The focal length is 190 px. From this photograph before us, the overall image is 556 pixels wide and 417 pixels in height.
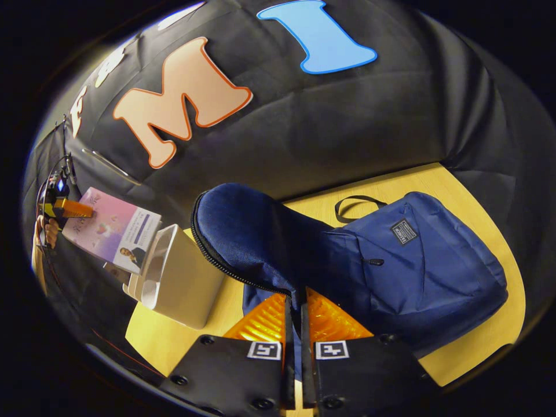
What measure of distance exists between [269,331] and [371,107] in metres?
0.436

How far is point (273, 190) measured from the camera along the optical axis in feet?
1.705

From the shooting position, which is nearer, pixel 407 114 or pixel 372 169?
pixel 407 114

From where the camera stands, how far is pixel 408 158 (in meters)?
0.375

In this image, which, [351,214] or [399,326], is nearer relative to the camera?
[399,326]

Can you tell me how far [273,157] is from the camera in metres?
0.437

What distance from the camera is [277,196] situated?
0.537m

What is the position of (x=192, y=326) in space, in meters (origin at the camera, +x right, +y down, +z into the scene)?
(-0.217, 0.314, 0.324)

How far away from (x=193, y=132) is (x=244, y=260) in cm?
44.4

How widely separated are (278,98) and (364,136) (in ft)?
0.691

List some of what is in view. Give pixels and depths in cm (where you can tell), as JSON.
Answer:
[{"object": "pink book", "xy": [112, 228]}, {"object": "bookshelf", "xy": [180, 283], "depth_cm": 34.6}, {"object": "yellow wooden table", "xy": [468, 359]}]

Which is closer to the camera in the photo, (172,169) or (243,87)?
(243,87)

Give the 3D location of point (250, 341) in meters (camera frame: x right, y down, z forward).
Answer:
(-0.016, 0.071, 0.066)

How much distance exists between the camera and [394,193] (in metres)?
0.374

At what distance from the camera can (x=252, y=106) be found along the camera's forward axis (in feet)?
1.134

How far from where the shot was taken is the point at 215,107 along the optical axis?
35.8 centimetres

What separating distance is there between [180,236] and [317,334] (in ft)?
1.340

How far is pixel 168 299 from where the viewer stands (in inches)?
11.55
